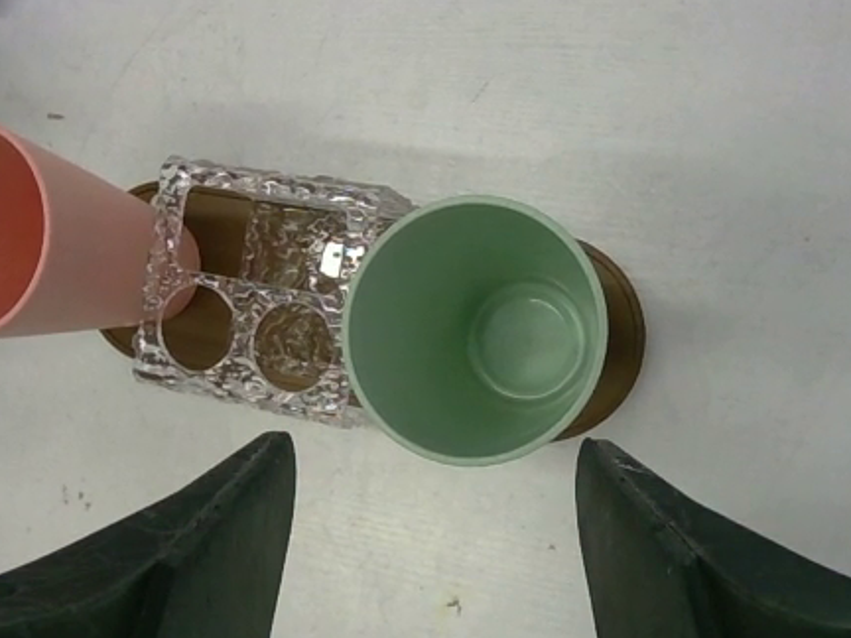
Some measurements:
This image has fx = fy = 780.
Operator: Which is nearer the gripper: the pink cup @ (2, 241), or the green cup @ (475, 304)?
Robot: The green cup
